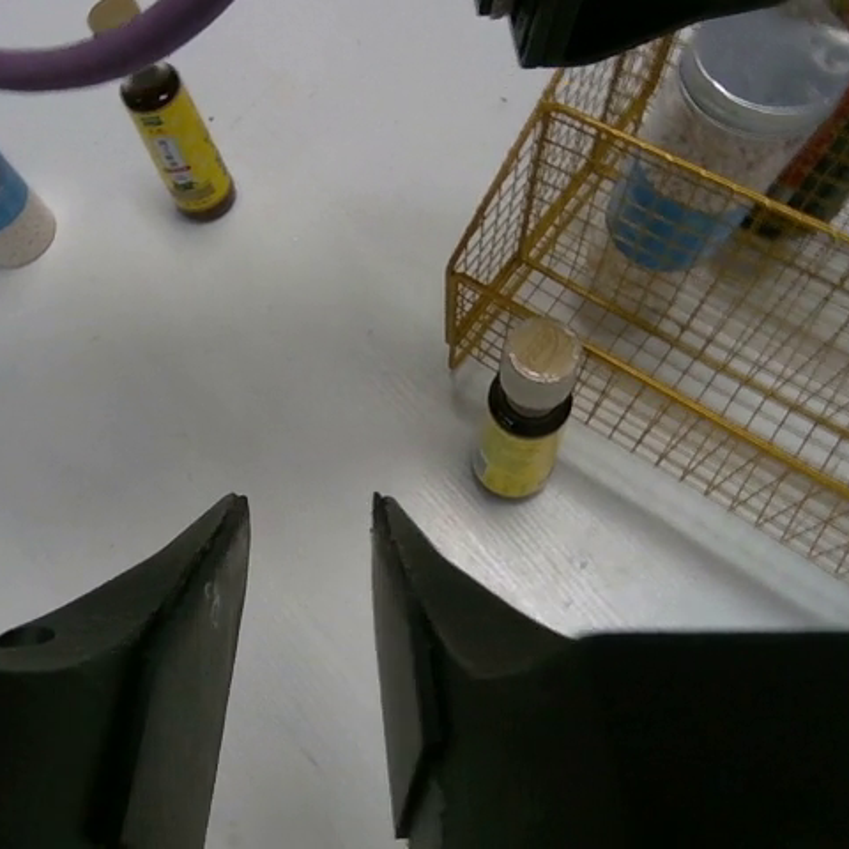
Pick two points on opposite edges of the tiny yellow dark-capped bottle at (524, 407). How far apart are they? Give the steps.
Actual size ≈ 3.3 cm
Endpoints: (489, 396), (565, 420)
Size in pixels = √((565 - 489)² + (420 - 396)²) = 80 px
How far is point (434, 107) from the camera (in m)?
0.49
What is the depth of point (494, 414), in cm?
30.4
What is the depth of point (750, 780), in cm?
3.0
